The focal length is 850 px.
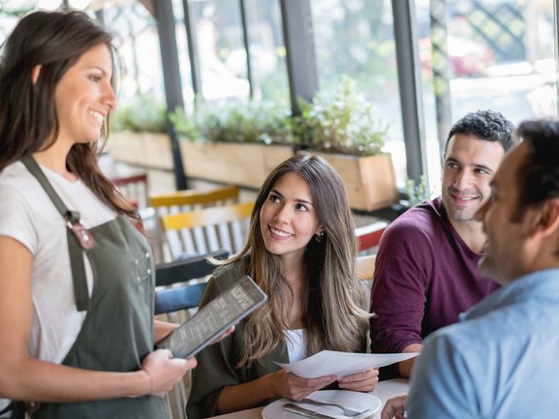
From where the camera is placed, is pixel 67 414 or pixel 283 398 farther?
pixel 283 398

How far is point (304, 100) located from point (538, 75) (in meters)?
1.32

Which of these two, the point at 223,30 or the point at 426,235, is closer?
the point at 426,235

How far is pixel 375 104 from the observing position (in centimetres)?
369

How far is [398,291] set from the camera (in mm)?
1884

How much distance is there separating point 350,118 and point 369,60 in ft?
1.36

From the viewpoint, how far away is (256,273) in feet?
6.13

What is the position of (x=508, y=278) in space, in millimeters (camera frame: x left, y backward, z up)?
(-268, -1004, -81)

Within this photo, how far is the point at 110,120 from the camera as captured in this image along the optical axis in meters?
1.51

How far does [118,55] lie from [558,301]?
0.79 meters

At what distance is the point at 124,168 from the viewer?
7.02 meters

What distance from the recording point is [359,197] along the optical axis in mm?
3300

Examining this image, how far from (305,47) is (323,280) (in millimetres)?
2309

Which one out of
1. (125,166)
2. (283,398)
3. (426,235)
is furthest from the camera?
(125,166)

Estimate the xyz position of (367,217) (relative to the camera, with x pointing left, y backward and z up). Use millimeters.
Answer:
(-359, -3475, -32)

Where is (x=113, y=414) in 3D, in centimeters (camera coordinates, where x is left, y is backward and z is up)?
(25, -128, -31)

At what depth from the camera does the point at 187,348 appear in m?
1.31

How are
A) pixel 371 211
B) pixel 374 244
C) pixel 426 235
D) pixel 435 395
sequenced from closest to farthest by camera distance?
1. pixel 435 395
2. pixel 426 235
3. pixel 374 244
4. pixel 371 211

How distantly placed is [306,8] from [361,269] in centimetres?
203

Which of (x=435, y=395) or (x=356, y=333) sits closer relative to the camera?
(x=435, y=395)

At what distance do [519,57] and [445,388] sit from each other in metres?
2.42

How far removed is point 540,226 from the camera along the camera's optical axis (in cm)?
97

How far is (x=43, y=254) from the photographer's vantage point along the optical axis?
120 cm
